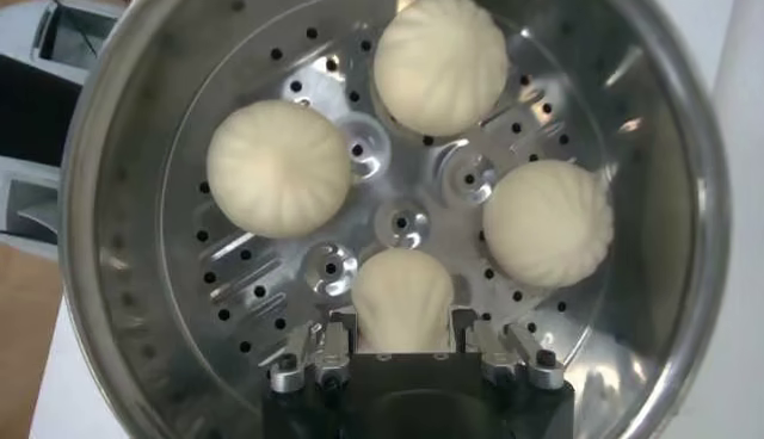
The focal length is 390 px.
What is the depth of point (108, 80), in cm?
16.8
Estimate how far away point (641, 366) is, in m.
0.20
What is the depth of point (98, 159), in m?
0.17
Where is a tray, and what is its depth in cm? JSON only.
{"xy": [410, 179], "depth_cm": 24.5}
